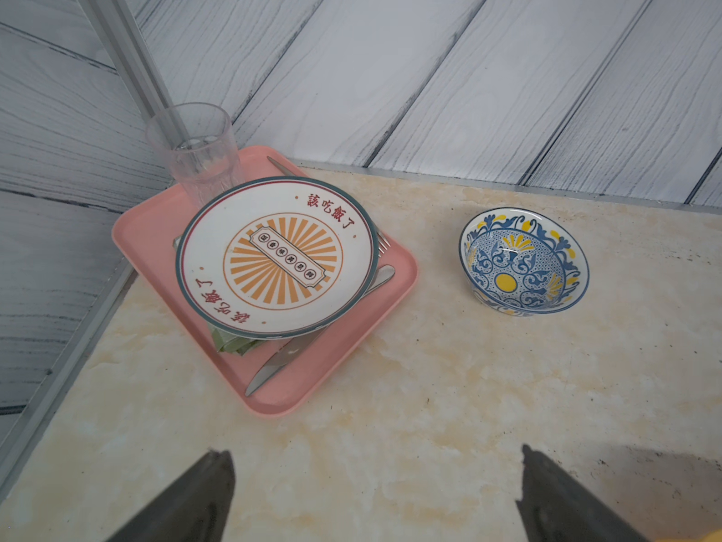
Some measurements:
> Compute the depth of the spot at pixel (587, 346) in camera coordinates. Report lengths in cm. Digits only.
30.6
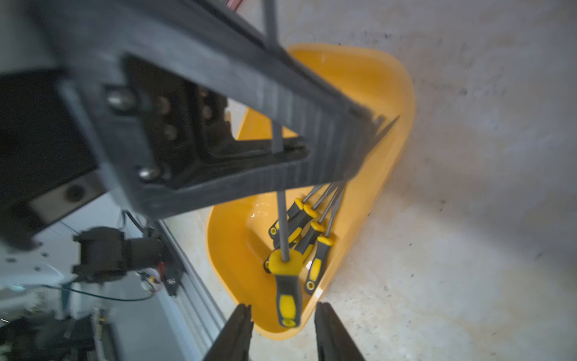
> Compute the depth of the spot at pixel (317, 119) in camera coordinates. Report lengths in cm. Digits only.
4.9
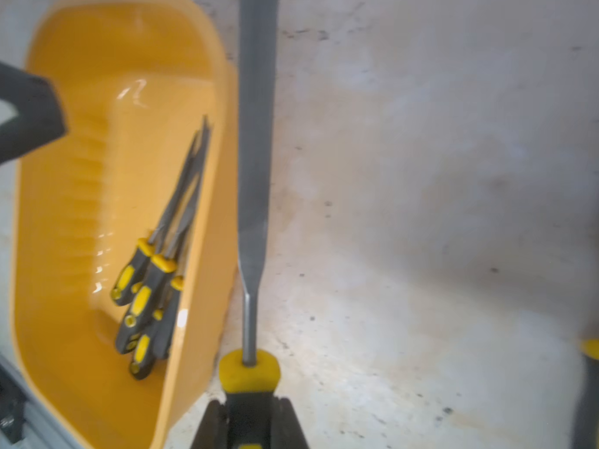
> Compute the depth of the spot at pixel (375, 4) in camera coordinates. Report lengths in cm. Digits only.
15.8
